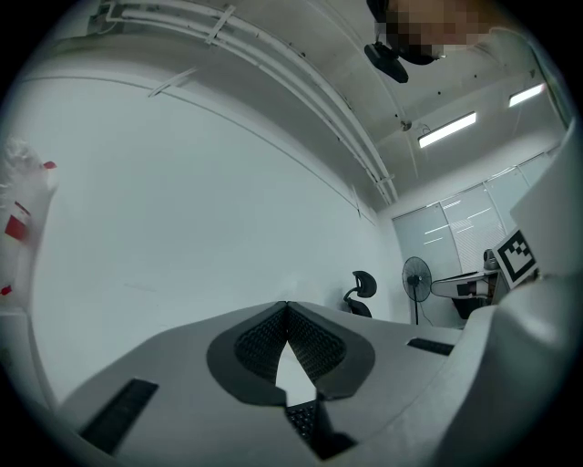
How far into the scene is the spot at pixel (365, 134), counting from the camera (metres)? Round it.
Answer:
1.4
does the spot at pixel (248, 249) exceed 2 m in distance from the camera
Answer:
no
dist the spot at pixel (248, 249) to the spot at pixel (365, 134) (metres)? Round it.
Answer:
2.0
